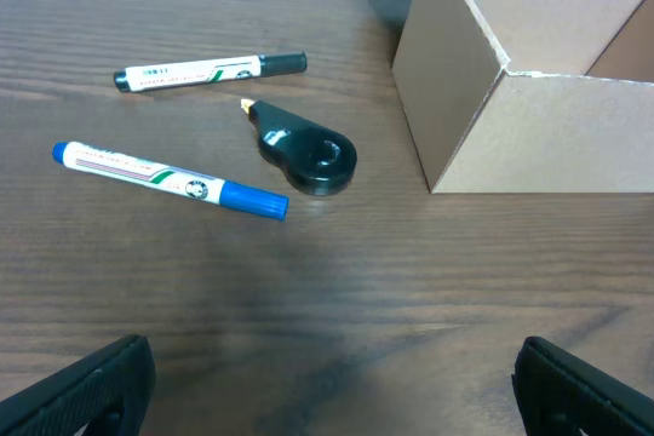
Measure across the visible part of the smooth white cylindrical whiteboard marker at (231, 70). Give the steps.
Real size ≈ 14.0 cm
Edge pixels: (114, 81), (307, 63)
Size in the image = √((307 − 114)² + (81 − 63)²) = 194 px
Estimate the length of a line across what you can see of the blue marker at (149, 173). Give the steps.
Real size ≈ 13.9 cm
Edge pixels: (53, 150), (286, 208)
Size in the image = √((286 − 53)² + (208 − 150)²) = 240 px
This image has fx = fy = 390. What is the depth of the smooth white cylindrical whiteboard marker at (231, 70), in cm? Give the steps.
Depth = focal length × real size / size in the image = 390 × 14.0 / 194 = 28.1 cm
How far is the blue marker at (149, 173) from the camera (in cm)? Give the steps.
Depth = focal length × real size / size in the image = 390 × 13.9 / 240 = 22.6 cm
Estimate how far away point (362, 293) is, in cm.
22.0
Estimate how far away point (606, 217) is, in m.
0.280
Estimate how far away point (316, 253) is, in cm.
23.0
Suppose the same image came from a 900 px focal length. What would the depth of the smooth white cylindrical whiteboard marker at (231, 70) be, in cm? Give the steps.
Depth = focal length × real size / size in the image = 900 × 14.0 / 194 = 64.9 cm
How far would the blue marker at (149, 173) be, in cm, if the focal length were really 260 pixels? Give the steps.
Depth = focal length × real size / size in the image = 260 × 13.9 / 240 = 15.1 cm
